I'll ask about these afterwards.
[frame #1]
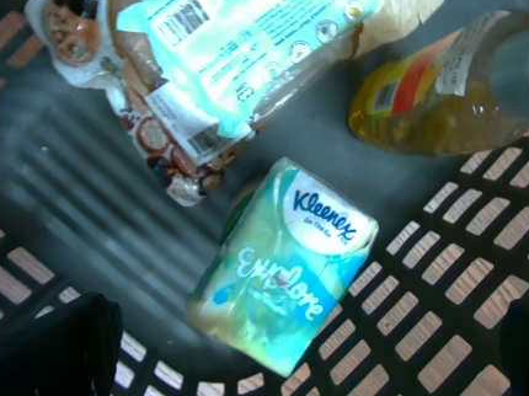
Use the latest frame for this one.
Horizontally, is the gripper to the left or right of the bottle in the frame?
Left
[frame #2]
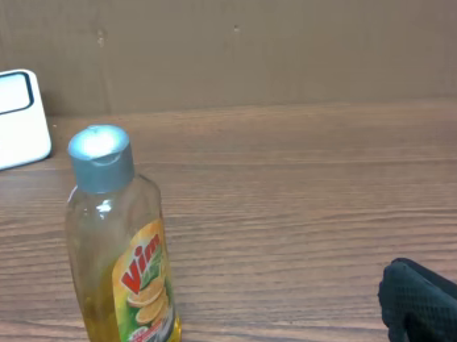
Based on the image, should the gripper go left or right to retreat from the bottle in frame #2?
Right
